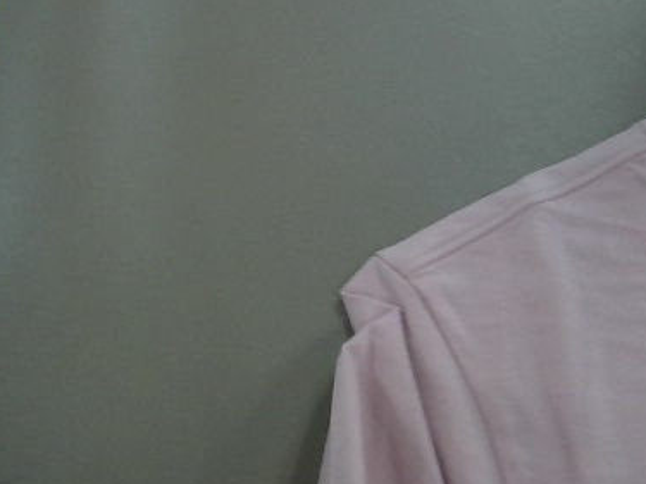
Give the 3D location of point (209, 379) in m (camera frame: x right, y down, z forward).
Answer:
(-0.042, 0.050, 0.290)

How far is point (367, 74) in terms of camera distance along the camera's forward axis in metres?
0.366

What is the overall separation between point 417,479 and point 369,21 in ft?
0.707

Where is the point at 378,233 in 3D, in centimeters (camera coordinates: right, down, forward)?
(2.2, -0.3, 32.3)

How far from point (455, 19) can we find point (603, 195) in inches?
4.42

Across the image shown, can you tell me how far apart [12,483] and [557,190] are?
0.238 meters

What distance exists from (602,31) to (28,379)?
11.58 inches

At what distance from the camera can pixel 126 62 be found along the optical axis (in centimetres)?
36.8

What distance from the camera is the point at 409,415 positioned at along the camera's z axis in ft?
0.931

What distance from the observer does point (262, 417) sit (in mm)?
283

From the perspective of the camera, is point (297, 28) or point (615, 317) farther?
point (297, 28)

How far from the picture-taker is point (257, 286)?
310 mm

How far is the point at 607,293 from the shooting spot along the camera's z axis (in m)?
0.310

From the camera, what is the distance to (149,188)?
333mm

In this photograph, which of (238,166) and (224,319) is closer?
(224,319)

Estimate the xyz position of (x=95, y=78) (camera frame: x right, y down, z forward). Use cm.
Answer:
(-10.2, -7.3, 36.3)

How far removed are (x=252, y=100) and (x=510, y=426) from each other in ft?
0.583

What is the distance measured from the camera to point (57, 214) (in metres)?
0.326

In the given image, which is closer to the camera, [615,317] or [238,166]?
[615,317]

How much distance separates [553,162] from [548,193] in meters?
0.016

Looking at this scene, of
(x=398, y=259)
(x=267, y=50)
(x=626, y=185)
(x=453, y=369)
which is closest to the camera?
(x=453, y=369)

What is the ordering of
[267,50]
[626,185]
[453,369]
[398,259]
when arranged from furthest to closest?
[267,50]
[626,185]
[398,259]
[453,369]

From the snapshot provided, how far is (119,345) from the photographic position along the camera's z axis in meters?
0.297
